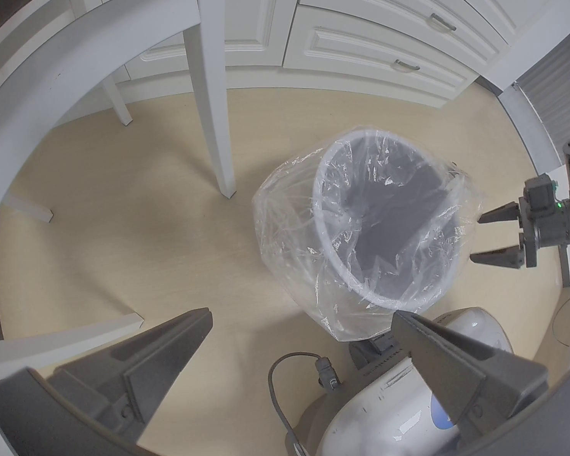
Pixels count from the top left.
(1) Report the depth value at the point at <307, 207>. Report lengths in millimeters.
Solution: The point at <307, 207> sits about 194 mm away.
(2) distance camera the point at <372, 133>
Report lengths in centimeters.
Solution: About 23.1 cm.
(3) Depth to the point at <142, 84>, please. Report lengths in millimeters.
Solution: Approximately 385 mm.
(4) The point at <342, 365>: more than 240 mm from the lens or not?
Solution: yes
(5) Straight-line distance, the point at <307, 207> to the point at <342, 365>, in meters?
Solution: Roughly 0.393 m.
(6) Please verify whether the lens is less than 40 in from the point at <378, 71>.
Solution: yes
